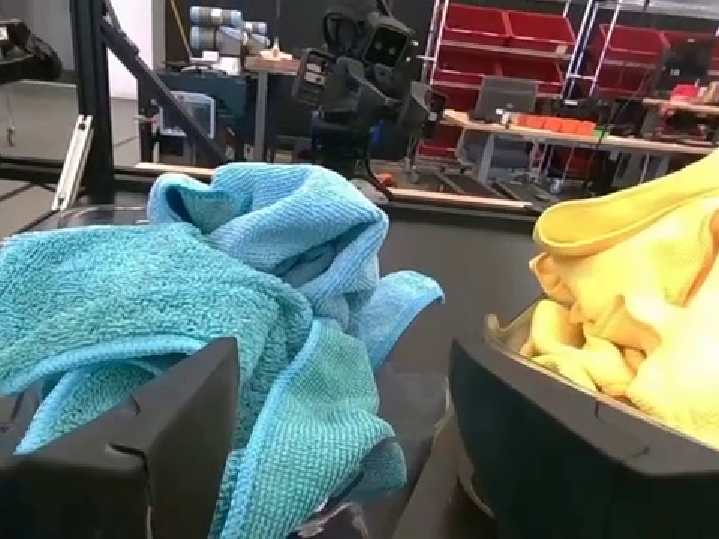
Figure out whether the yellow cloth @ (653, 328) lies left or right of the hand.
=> right
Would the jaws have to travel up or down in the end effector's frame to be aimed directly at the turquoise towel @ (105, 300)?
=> down
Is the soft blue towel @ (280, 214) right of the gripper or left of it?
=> left
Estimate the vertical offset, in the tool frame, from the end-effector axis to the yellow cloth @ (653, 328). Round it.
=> 5 cm down
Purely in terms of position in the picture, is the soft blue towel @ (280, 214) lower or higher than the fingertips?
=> higher
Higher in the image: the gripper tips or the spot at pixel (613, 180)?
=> the spot at pixel (613, 180)
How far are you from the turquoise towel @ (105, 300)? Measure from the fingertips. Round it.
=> 12 cm
